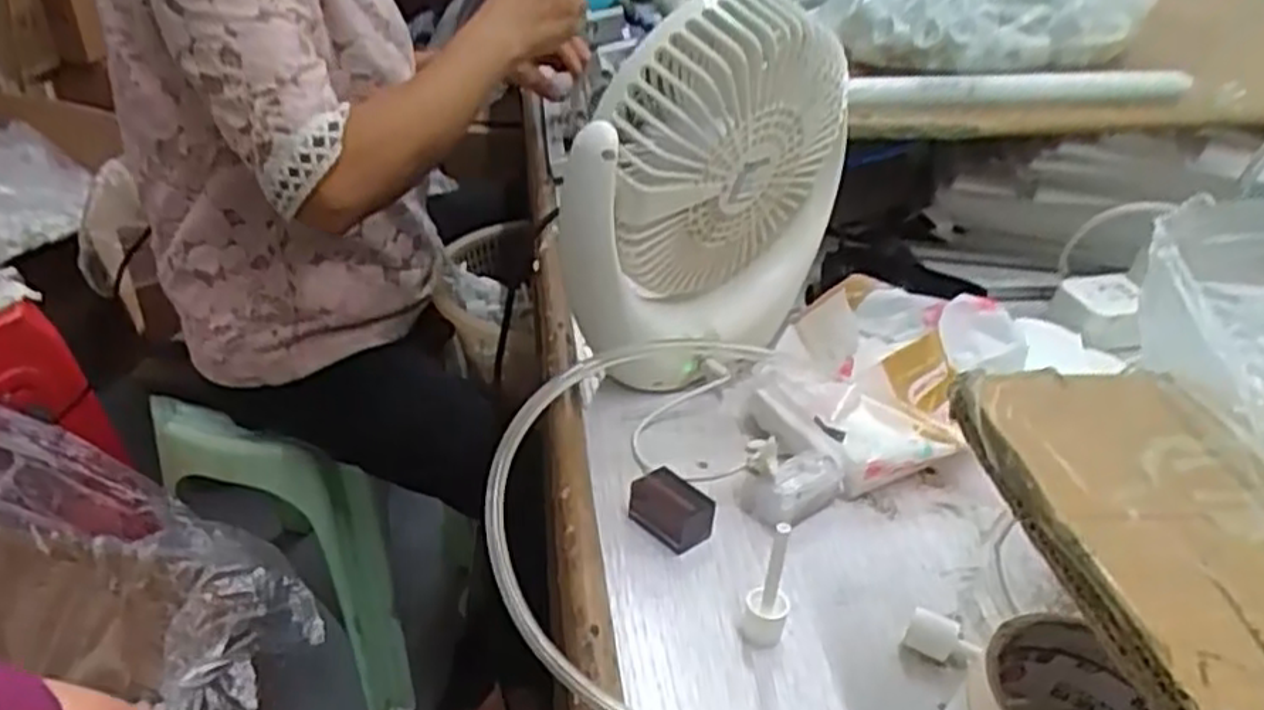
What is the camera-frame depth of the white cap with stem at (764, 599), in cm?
39.6
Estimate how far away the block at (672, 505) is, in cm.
45.8
